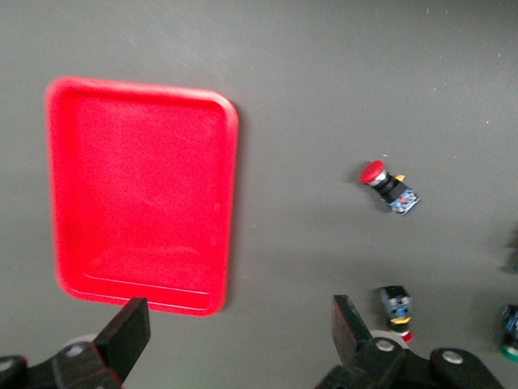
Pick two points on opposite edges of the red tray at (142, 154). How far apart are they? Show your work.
Physical span ≈ 26.8 cm
Opposite edges: (51, 190), (231, 203)
Span in pixels = √((231 − 51)² + (203 − 190)²) = 180 px
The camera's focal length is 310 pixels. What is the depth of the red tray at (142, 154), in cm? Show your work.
Depth = focal length × physical span ÷ span in pixels = 310 × 26.8 ÷ 180 = 46.2 cm
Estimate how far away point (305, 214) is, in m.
0.46
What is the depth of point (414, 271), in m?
0.47
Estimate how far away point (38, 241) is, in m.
0.51
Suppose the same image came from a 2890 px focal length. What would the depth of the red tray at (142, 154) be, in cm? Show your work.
Depth = focal length × physical span ÷ span in pixels = 2890 × 26.8 ÷ 180 = 430.3 cm
